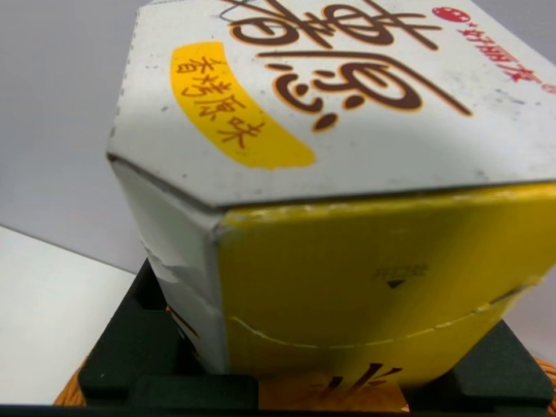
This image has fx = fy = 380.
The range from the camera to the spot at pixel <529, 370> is 7.8 centimeters.
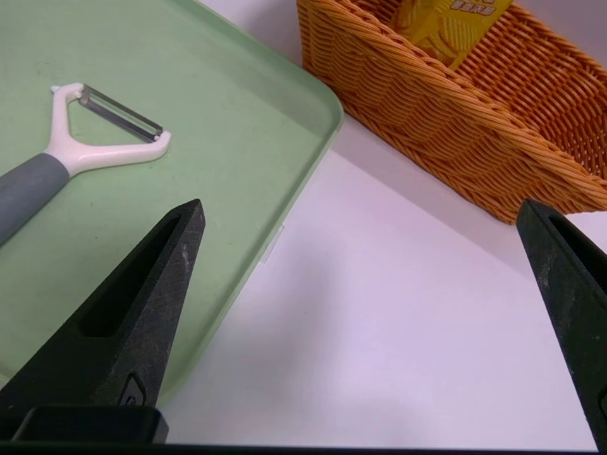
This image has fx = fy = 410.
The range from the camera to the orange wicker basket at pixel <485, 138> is 26.8 centimeters.
